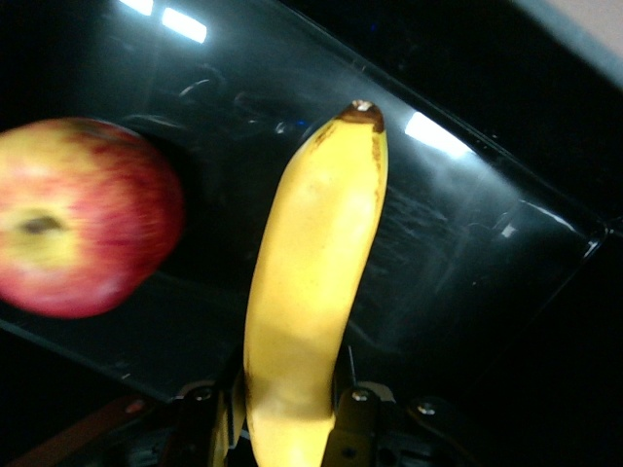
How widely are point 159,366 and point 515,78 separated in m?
0.221

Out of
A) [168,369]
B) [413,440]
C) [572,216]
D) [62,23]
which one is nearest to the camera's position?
[413,440]

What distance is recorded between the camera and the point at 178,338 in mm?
211

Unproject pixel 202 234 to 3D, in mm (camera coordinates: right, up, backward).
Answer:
(-57, 1, -191)

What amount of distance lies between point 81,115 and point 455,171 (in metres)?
0.178

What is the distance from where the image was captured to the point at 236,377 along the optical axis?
134 millimetres

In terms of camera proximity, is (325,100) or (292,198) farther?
(325,100)

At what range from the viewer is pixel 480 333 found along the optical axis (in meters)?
0.210

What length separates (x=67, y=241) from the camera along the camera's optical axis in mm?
121

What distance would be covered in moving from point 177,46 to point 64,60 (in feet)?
0.167

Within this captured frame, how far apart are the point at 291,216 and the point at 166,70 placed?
0.103 m

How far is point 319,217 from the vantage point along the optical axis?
0.374 feet

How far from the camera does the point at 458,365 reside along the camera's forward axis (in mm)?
217

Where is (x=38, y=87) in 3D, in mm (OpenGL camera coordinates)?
(-125, 68, -169)

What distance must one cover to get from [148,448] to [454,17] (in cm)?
15.0

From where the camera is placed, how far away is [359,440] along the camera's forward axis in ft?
0.295

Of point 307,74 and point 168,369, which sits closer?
point 307,74

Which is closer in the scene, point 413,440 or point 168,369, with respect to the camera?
point 413,440

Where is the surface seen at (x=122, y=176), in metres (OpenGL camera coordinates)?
(-0.065, 0.021, -0.126)

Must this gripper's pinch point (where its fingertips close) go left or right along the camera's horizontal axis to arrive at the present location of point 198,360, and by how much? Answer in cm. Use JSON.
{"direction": "left", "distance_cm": 5.6}

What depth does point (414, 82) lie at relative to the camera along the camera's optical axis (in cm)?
16.2

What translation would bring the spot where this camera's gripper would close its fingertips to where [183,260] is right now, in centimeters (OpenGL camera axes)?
(-5.8, 5.0, -3.2)

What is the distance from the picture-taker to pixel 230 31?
16.2cm

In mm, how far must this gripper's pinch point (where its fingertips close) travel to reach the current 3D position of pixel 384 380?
79

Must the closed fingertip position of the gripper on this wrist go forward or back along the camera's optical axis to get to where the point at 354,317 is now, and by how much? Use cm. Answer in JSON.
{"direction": "forward", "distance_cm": 4.3}

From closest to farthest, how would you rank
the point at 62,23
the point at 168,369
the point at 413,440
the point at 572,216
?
1. the point at 413,440
2. the point at 62,23
3. the point at 572,216
4. the point at 168,369

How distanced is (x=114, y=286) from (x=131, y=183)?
36 millimetres
